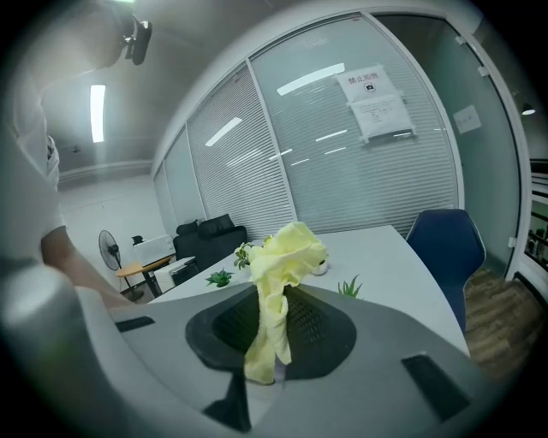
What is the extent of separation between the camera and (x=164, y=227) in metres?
2.601

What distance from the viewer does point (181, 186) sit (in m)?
1.719

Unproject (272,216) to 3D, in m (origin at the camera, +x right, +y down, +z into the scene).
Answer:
(0.008, -0.012, 1.021)

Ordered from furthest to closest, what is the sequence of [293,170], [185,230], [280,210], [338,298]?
[185,230]
[280,210]
[293,170]
[338,298]

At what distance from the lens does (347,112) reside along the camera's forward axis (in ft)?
1.915

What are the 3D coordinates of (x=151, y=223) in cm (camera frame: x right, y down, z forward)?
(-284.8, 14.8, 243.4)

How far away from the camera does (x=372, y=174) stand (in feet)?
2.023

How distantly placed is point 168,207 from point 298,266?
2.978 m

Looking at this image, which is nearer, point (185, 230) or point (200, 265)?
point (200, 265)

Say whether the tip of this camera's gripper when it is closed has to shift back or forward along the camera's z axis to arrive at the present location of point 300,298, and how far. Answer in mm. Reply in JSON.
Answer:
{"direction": "back", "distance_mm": 27}

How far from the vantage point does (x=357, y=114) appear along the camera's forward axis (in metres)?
0.551

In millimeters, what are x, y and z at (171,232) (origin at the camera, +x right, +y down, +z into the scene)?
(-2148, 318, 2374)

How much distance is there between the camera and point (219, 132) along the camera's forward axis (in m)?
1.104

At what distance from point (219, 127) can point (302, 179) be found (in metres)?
1.000

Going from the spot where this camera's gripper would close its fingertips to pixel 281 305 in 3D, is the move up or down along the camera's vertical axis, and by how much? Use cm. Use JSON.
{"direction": "down", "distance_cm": 2.0}

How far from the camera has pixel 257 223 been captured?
1118 mm

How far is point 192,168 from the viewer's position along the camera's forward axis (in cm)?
146.3

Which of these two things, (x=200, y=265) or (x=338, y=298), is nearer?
(x=338, y=298)

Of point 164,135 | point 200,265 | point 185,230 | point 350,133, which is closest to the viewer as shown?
point 350,133

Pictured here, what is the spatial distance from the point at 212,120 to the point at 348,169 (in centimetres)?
138.8

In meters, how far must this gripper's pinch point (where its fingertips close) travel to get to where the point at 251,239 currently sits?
1.121

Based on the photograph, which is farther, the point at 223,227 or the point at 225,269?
the point at 223,227

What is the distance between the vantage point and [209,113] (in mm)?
1125

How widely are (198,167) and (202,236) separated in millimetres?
869

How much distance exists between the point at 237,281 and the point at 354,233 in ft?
2.139

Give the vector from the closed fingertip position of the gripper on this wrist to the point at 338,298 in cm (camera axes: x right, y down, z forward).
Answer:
(4.9, -0.2, -3.8)

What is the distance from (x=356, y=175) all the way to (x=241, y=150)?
899 mm
